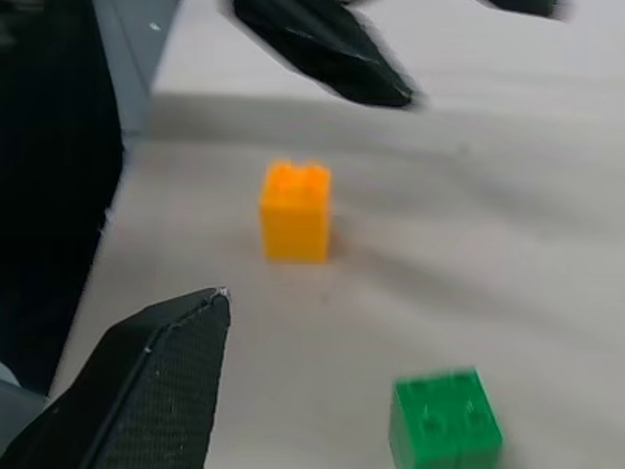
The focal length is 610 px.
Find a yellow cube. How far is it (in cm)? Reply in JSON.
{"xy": [294, 201], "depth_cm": 27.3}
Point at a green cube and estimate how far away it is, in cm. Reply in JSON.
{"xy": [446, 440], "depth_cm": 19.4}
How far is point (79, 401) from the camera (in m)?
0.07
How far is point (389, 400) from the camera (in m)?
0.24
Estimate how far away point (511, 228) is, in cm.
31.6
